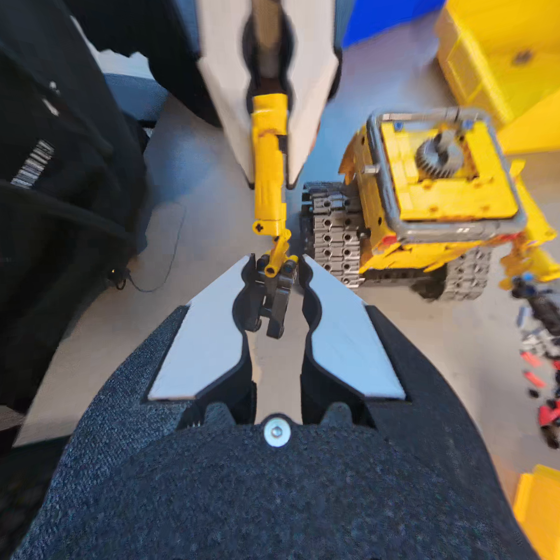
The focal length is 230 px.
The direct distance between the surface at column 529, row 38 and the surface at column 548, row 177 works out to 0.232 m.
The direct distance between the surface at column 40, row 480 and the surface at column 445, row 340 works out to 0.355 m.
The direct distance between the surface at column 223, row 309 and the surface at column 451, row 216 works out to 0.143 m.
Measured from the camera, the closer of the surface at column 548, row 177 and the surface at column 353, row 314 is the surface at column 353, row 314.
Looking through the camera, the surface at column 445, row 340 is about 0.234 m away.
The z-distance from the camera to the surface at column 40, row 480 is 0.171 m.
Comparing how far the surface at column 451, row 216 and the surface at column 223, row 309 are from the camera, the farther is the surface at column 451, row 216.
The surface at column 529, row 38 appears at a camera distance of 0.344 m.
